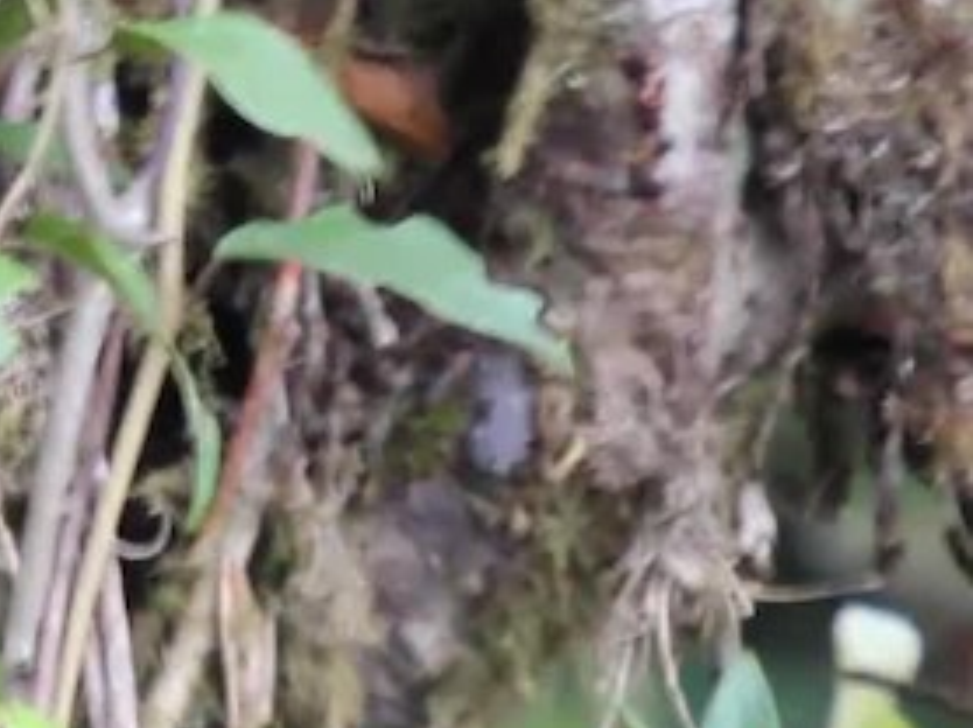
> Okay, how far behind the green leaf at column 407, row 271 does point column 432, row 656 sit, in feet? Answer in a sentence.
From the camera, point column 432, row 656 is more distant than the green leaf at column 407, row 271 by 0.7 ft.
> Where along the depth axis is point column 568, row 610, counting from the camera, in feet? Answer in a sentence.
The estimated depth of point column 568, row 610 from the camera is 4.2 ft.
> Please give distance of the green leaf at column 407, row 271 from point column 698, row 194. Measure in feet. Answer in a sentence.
The distance from the green leaf at column 407, row 271 to point column 698, row 194 is 0.6 ft.
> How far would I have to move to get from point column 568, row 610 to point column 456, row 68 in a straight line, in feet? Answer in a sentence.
The Euclidean distance from point column 568, row 610 to point column 456, row 68 measures 0.5 ft.
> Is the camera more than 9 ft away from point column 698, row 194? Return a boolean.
false
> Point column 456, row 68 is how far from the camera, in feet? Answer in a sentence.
The distance between the lens and point column 456, row 68 is 4.2 ft.
